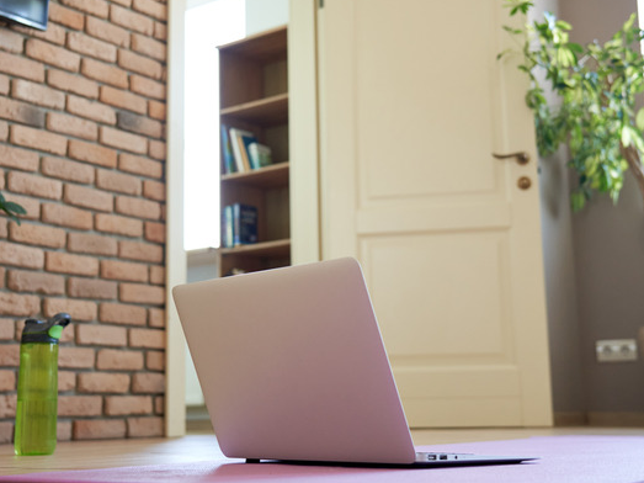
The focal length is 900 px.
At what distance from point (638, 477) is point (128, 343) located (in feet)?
7.08

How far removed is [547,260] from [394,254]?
0.72 m

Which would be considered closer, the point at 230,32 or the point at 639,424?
the point at 639,424

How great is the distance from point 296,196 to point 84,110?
1304 mm

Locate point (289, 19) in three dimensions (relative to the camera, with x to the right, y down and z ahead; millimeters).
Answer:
(-148, -1028, 4177)

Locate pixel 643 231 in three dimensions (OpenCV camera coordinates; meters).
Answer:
(1.46, -0.05, 4.16)

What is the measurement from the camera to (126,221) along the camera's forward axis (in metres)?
3.06

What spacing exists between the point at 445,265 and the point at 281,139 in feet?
5.26

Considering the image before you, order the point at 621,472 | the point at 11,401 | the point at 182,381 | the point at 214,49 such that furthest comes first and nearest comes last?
the point at 214,49
the point at 182,381
the point at 11,401
the point at 621,472

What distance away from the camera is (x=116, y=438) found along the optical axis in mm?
2911

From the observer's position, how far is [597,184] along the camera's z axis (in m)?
3.89

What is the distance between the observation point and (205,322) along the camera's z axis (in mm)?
1352

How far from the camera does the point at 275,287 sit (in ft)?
4.01

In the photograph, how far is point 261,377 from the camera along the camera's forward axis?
1305 millimetres

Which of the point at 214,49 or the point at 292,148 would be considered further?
the point at 214,49

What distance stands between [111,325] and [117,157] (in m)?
0.58

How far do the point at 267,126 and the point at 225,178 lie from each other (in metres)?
0.48

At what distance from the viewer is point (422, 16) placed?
386cm

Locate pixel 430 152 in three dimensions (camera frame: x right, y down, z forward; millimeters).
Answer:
(452, -373, 3784)

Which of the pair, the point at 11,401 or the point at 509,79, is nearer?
the point at 11,401

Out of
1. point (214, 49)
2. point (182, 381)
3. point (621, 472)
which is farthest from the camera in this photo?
point (214, 49)

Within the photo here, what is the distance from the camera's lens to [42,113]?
2835 millimetres

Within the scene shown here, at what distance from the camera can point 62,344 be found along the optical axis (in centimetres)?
277
